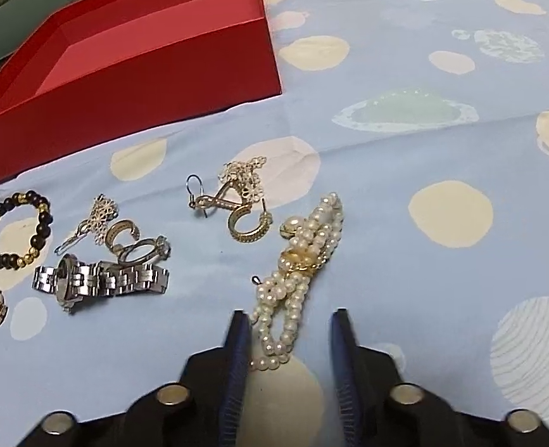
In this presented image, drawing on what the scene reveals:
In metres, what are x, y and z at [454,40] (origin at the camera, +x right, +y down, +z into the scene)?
(0.121, -0.124, 0.223)

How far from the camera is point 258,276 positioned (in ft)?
0.482

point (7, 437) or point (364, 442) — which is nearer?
point (364, 442)

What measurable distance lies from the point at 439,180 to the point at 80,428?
0.155m

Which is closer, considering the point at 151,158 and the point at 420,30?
the point at 151,158

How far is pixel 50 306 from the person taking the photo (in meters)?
0.159

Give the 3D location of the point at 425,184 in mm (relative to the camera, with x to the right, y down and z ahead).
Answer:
(64, -17, 156)

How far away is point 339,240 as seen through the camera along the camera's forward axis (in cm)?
14.8

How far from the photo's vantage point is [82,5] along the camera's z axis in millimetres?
347

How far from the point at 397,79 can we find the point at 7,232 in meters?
0.250

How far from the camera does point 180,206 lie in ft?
0.583

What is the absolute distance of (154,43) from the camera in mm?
311

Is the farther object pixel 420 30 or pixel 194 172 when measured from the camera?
pixel 420 30

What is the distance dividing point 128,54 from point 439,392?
343mm

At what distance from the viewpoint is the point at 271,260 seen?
0.491 feet

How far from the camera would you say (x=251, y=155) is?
0.620ft

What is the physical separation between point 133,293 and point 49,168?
5.13 inches

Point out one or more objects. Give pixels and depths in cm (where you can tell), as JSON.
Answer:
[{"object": "pearl strand", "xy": [283, 309]}, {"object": "empty red box", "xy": [137, 61], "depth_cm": 18.6}, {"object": "fine chain", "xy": [252, 173]}]
